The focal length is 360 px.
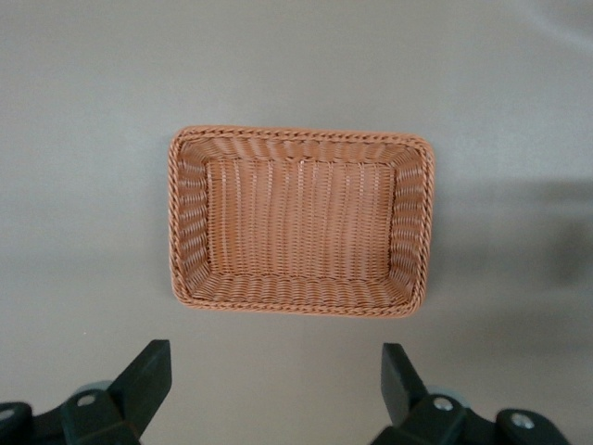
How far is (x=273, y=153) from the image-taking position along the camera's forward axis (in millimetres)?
505

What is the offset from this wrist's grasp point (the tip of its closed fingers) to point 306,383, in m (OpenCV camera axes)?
(0.021, 0.188, 0.408)

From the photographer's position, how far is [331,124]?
51.7cm

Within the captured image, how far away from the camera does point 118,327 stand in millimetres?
564

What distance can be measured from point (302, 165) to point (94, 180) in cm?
31.0

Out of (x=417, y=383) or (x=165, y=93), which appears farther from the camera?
(x=165, y=93)

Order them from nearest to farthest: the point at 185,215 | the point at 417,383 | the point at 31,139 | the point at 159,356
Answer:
the point at 417,383
the point at 159,356
the point at 185,215
the point at 31,139

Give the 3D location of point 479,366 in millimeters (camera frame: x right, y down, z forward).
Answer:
(285, 222, 564)

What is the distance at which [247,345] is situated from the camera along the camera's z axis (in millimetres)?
565

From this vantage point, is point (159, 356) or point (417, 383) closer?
point (417, 383)

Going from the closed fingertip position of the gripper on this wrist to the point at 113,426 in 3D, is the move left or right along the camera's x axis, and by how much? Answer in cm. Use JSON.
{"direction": "left", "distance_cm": 3.6}

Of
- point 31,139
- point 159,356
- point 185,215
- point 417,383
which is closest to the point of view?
point 417,383

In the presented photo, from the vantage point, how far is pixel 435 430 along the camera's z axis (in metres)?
0.093

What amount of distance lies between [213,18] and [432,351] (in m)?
0.593

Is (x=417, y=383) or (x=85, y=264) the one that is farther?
(x=85, y=264)

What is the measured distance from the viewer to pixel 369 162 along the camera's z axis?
0.515 metres

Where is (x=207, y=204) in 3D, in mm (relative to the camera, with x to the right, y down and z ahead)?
(-136, -33, 530)

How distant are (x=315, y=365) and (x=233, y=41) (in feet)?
1.642

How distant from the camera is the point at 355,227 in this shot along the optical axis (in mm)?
534

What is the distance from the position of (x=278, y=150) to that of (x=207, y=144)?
97mm

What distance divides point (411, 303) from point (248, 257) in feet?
0.796

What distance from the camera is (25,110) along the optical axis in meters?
0.519

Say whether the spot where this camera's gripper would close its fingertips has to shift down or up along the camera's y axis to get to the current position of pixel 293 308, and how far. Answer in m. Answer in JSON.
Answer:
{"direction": "down", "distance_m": 0.051}

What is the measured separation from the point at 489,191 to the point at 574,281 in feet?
0.643

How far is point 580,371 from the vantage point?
563 millimetres

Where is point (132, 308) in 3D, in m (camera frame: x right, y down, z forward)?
(-0.260, 0.128, 0.559)

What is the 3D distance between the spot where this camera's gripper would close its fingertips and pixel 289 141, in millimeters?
356
